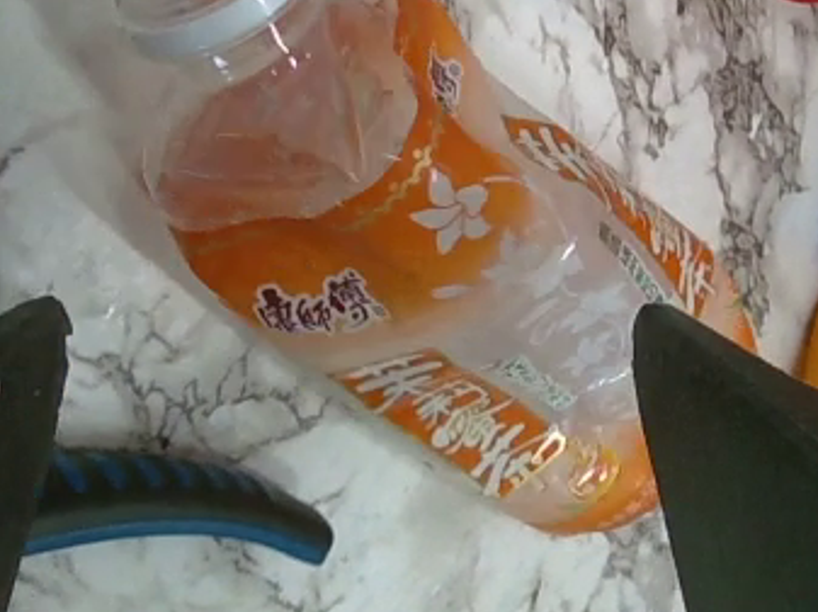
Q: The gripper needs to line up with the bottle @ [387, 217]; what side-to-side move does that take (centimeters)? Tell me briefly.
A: Should be 0.6 cm to the right.
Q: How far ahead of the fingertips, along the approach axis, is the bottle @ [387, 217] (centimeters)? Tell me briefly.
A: It's 1.1 cm.
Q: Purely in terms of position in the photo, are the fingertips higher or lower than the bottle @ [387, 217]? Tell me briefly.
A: In the photo, the fingertips appear lower than the bottle @ [387, 217].
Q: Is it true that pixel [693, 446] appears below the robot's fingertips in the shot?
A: Yes.
